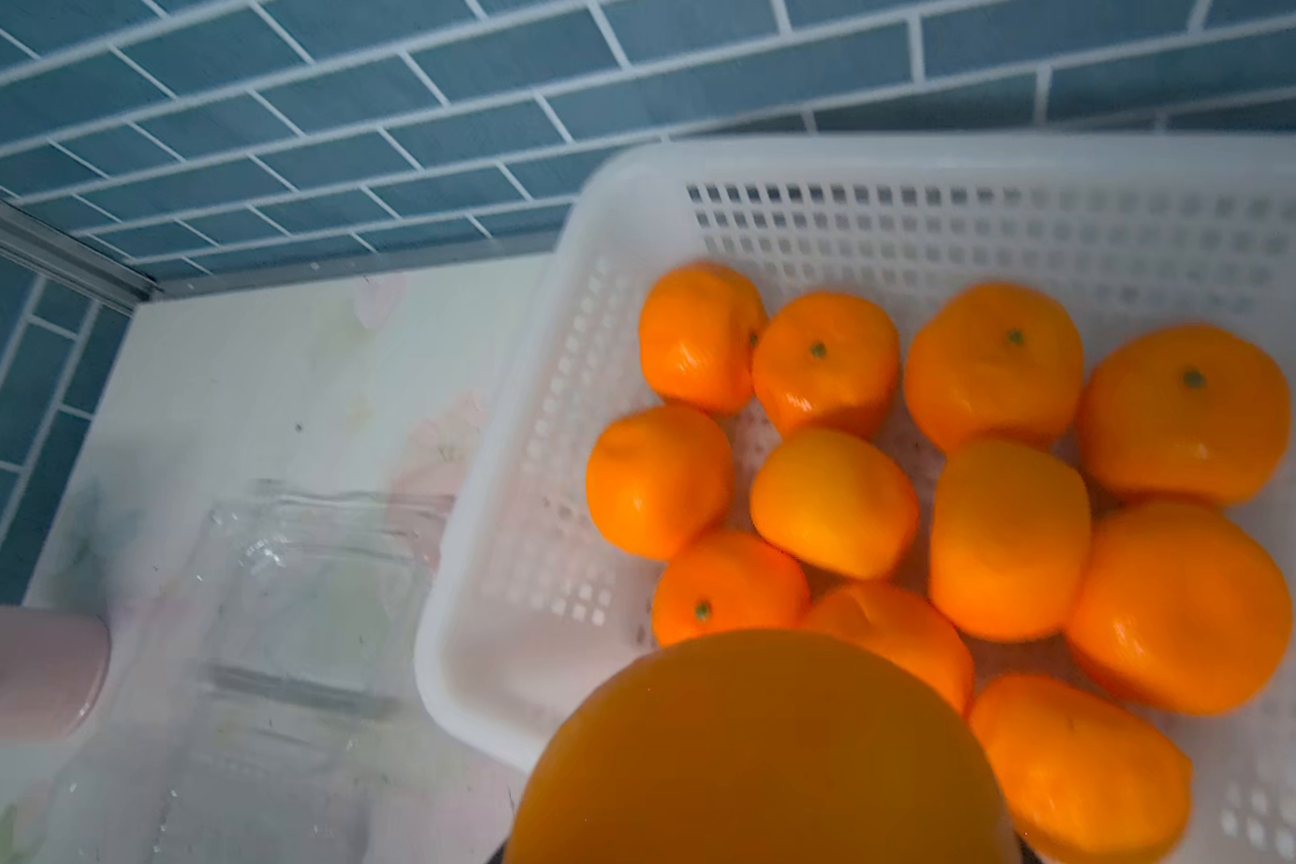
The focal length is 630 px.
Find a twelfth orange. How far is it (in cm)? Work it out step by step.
Pixel: (762, 813)
Edges: (513, 831), (1013, 831)
Apparent size = 1013 - 513 = 500 px
Real size ~ 6.2 cm
Depth = focal length * real size / apparent size = 630 * 6.2 / 500 = 7.8 cm
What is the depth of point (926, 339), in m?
0.291
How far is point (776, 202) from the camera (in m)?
0.307
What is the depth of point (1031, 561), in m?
0.233
